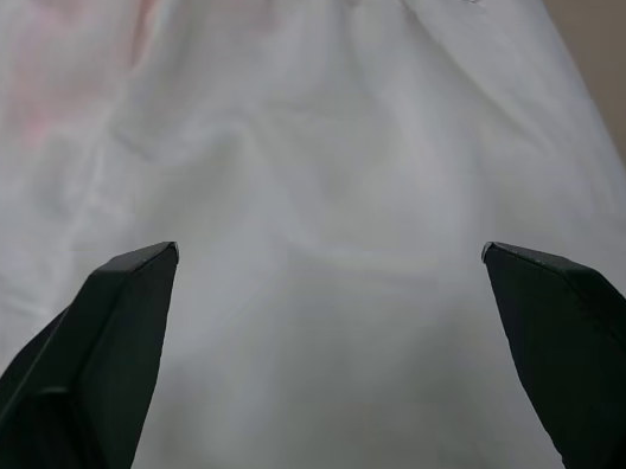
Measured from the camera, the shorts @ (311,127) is 19.6 cm away.
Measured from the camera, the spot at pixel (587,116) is 19.7 cm away.
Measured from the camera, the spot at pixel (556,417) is 7.9 cm away.
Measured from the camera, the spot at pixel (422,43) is 22.7 cm away.
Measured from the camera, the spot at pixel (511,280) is 9.6 cm away.
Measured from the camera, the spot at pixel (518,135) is 19.1 cm away.
